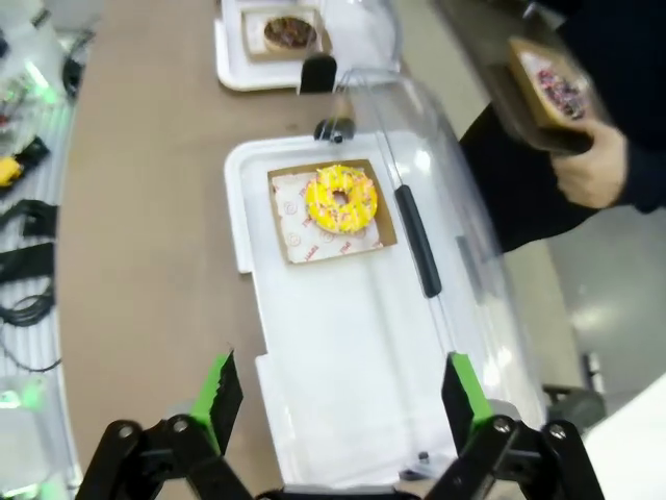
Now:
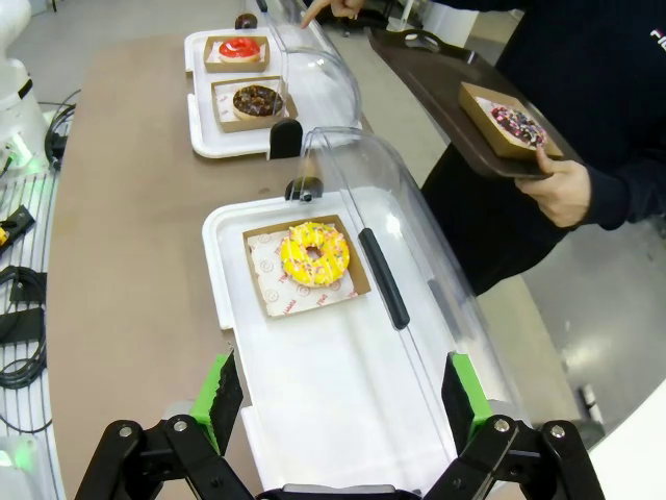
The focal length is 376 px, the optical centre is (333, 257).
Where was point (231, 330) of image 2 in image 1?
[250, 274]
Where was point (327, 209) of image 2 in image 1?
[358, 153]
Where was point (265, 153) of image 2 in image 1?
[295, 88]
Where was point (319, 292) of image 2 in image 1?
[343, 239]
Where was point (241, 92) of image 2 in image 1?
[274, 23]
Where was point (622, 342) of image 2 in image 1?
[632, 316]
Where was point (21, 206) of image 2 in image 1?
[37, 138]
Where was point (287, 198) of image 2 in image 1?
[317, 138]
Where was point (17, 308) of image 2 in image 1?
[28, 244]
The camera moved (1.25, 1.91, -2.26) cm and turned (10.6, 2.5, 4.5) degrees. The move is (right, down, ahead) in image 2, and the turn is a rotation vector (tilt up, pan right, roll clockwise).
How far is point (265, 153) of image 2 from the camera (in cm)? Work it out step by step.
Same point in image 1: (295, 88)
Lens distortion: too large to triangulate
Depth ≈ 62.5 cm
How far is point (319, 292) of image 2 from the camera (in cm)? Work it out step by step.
Same point in image 1: (343, 239)
Lens distortion: small
Corrected for the turn = (343, 239) rotated by (-10.6, -2.5, -4.5) degrees = (328, 309)
Parallax in y = 309 − 292 = 17 px
Pixels from centre = 309 − 257 = 52 px
Depth = (focal length × move down − pixels from centre × move ahead) / parallax = (376 × 1.91 − 52 × (-2.26)) / 17 = (718.16 − (-117.52)) / 17 = 835.68 / 17 = 49.2 cm
